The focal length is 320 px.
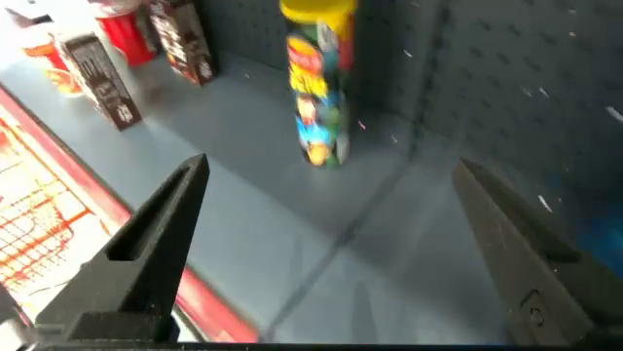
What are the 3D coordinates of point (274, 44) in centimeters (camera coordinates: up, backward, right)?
(19.5, -47.7, -5.4)

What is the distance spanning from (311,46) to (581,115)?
25.5 cm

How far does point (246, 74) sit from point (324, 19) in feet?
1.028

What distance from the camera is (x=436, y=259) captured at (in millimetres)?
345

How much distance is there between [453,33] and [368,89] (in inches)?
5.06

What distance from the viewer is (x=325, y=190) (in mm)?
417

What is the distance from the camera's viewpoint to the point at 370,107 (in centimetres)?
43.8

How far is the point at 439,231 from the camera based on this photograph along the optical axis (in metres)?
0.367

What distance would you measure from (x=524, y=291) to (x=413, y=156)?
0.376 m

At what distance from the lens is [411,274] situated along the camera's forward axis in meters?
0.335

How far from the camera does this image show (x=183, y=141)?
0.511m

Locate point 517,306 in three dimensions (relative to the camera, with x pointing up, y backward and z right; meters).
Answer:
(-0.035, -0.084, 0.055)

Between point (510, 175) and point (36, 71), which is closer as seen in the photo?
point (510, 175)

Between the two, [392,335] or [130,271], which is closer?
[130,271]

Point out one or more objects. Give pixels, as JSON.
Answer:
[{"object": "yellow lid", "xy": [319, 9]}, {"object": "orange wire cart", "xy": [28, 214]}]

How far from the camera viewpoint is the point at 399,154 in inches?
17.59

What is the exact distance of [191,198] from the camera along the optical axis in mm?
102

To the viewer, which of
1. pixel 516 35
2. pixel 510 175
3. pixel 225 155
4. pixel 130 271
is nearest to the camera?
pixel 130 271
